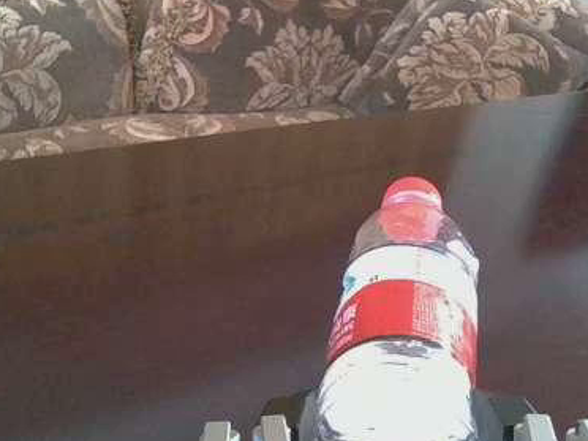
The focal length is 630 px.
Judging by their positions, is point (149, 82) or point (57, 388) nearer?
point (57, 388)

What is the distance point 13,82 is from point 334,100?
0.680 metres

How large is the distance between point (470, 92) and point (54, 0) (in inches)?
32.09

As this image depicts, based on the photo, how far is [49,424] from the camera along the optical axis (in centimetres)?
24.5

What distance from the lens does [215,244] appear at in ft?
1.142

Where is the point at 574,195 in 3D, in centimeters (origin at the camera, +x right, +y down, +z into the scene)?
(21.1, -2.0, 45.0)

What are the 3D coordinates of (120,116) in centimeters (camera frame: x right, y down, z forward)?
(-35.1, -21.2, 134.6)

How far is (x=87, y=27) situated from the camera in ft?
4.248

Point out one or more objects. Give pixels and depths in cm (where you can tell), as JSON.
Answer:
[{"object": "bottle", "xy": [402, 331]}, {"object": "tabletop", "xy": [48, 339], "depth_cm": 28.0}]

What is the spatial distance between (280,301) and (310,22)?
4.000 ft

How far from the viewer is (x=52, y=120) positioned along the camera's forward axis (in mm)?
1258

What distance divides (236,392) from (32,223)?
0.501 ft

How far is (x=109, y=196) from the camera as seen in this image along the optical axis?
370 millimetres

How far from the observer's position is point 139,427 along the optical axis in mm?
247

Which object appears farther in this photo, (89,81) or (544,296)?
(89,81)

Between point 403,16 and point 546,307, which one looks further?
point 403,16

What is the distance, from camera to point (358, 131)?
48.1 cm

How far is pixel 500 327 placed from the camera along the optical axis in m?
0.318
